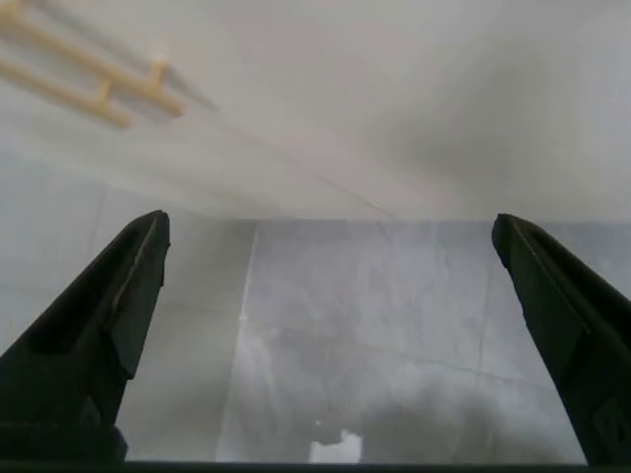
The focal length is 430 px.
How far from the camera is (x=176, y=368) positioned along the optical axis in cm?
90.0

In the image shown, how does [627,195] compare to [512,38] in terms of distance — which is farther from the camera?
[627,195]

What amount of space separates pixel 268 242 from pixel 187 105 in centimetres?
67.0

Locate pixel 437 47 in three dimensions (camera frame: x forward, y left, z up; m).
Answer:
(0.266, -0.074, 0.116)

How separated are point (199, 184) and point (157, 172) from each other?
66mm

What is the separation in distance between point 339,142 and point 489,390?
506 millimetres

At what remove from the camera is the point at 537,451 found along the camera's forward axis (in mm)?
642

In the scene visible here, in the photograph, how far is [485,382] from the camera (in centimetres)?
70.6

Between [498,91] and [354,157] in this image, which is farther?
[354,157]

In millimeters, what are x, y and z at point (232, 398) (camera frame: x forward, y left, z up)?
(1021, 199, -386)

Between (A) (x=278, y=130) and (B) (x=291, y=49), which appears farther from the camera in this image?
(A) (x=278, y=130)

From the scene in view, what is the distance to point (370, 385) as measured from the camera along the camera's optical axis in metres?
0.832

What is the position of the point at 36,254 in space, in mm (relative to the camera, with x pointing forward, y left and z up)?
(687, 455, -29)

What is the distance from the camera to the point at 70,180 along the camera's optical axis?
28.11 inches

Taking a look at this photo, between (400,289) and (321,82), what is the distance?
22.80 inches

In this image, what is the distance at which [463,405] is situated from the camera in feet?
2.356

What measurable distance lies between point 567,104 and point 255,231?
0.801 meters

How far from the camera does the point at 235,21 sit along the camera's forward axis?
27.3 cm

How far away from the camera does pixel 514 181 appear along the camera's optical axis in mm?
445

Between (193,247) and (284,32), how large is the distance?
695 millimetres

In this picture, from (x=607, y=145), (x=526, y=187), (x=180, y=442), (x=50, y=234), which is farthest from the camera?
(x=180, y=442)

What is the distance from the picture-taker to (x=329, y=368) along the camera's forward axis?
2.954ft

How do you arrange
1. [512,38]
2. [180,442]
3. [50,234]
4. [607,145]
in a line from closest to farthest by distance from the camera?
[512,38], [607,145], [50,234], [180,442]
